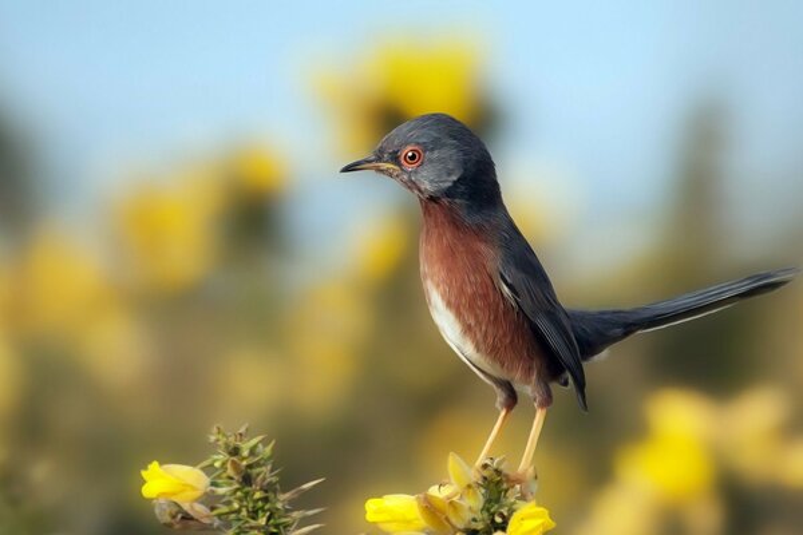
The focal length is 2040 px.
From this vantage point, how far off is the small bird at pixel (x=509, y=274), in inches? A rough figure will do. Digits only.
19
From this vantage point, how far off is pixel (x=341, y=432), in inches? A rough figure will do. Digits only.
28
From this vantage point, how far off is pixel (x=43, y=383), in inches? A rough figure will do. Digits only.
28
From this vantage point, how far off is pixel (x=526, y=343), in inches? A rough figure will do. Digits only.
19
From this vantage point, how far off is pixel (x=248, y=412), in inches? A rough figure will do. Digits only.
28
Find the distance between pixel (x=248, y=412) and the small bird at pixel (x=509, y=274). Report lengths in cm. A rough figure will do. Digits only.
25
